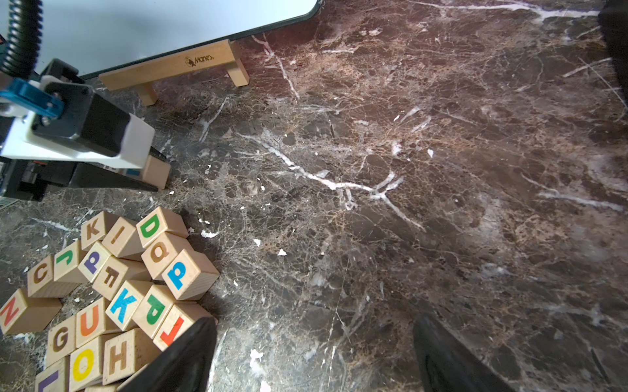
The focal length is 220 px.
<question>If y coordinates were measured upward from the bottom edge of the photo, which of the block at (190, 274) or the wooden easel would have the smaller y?
[a] the wooden easel [b] the block</question>
<answer>b</answer>
<question>If a conveyor moved the wooden easel sideways until it reached the gripper, would it carry the wooden easel left or right in the camera image?
[a] left [b] right</question>
<answer>b</answer>
<question>Which direction in the picture, right or left, would the wooden easel travel if it were pushed directly toward the gripper?
[a] left [b] right</question>
<answer>b</answer>
<question>Relative to the whiteboard at (99, 34), is steering to the right a move toward or away from it?
[a] away from [b] toward</question>
<answer>a</answer>
